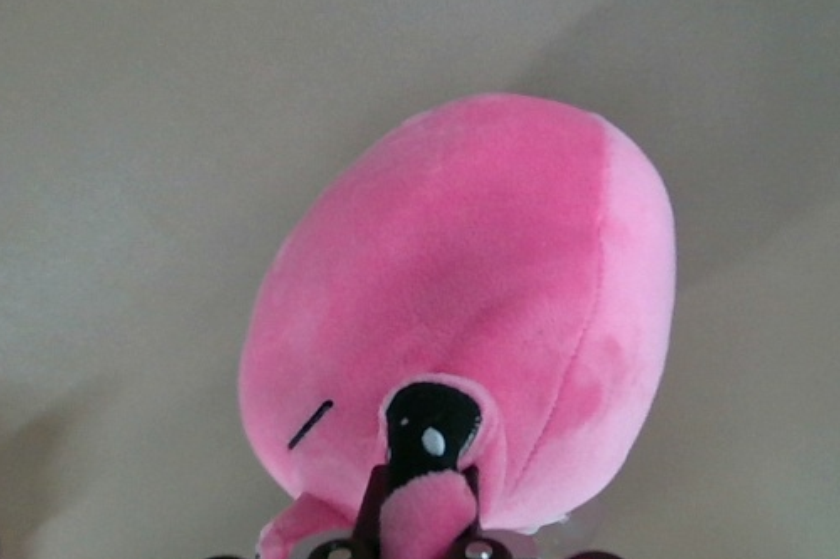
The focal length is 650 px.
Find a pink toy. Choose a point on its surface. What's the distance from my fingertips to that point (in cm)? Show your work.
Where the fingertips would meet: pixel (424, 501), depth ≈ 16.4 cm
Pink toy: pixel (466, 308), depth ≈ 17.4 cm
Ahead = object depth - fingertip depth = 17.4 - 16.4 = 1.0 cm
Right of the fingertips ≈ 1.0 cm
Down from the fingertips ≈ -4.8 cm
Total distance = sqrt(ahead^2 + right^2 + down^2) = sqrt(1.0^2 + 1.0^2 + (-4.8)^2) = 5.0 cm
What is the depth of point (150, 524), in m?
0.463
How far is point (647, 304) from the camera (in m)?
0.196
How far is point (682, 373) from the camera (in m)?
0.398
